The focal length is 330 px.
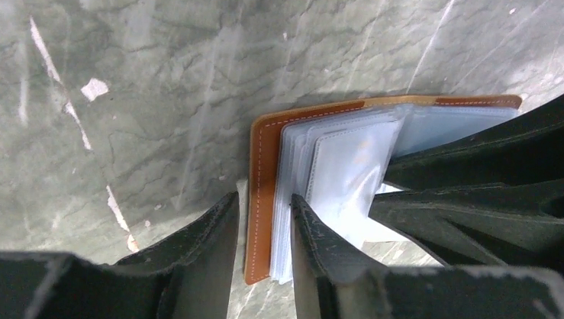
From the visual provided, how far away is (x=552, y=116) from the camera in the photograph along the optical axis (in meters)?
0.134

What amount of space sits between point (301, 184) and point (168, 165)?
2.35 inches

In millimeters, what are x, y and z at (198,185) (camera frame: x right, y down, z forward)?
(-36, 11, 140)

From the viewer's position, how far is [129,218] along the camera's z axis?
13.2 cm

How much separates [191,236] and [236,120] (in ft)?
0.179

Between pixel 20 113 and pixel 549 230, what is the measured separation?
18.0 centimetres

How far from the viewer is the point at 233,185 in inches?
5.85

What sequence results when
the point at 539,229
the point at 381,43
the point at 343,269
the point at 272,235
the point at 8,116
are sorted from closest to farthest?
the point at 343,269 < the point at 8,116 < the point at 539,229 < the point at 381,43 < the point at 272,235

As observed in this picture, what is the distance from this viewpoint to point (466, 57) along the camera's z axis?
176 millimetres

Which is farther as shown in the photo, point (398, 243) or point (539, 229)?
point (398, 243)

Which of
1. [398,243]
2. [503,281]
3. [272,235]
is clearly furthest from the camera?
[398,243]

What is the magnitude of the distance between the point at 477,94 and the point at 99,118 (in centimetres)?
20.3

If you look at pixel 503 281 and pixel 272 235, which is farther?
pixel 272 235

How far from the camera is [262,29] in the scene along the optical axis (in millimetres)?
117

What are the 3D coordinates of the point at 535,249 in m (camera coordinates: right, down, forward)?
(0.098, 0.035, 0.127)

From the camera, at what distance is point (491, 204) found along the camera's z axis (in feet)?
0.412

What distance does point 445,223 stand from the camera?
0.471ft

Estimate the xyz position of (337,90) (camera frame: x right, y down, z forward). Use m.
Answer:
(0.025, -0.031, 0.148)

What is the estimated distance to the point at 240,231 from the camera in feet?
0.549

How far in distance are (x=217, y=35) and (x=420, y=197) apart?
4.30 inches

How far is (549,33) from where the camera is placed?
20.1 centimetres

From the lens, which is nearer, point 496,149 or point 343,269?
point 343,269

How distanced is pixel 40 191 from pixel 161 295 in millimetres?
89
